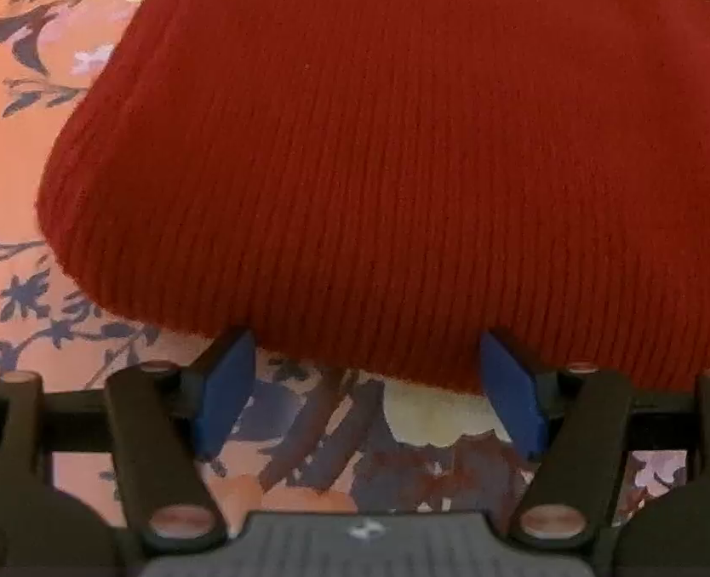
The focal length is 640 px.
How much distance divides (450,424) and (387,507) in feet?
0.104

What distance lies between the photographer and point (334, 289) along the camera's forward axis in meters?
0.157

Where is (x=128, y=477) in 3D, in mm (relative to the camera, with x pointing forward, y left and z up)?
(72, 28, -24)

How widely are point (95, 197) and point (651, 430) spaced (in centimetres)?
13.7

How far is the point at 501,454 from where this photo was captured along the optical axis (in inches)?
7.17

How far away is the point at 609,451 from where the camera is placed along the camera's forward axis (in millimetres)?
77

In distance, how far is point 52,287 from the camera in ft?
0.627

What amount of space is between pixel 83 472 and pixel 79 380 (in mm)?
30

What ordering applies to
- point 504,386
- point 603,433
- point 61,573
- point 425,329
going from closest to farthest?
1. point 61,573
2. point 603,433
3. point 504,386
4. point 425,329

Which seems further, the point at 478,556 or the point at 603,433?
the point at 603,433

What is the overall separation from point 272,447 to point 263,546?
120 millimetres

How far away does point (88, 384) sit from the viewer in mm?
179

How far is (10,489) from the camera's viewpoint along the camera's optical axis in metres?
0.065

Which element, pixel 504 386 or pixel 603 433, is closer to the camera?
pixel 603 433

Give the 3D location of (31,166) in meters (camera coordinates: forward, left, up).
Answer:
(0.209, 0.120, 0.041)

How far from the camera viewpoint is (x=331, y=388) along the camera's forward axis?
0.618ft

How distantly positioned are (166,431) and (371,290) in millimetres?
82

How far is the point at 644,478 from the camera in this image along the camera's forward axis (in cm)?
17.2

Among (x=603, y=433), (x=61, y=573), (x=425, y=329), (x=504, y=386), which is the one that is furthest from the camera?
(x=425, y=329)

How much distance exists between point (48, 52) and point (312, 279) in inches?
6.70

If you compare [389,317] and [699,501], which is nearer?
[699,501]

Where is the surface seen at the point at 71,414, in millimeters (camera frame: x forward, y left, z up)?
(93, 45, -21)

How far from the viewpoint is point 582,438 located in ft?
0.264
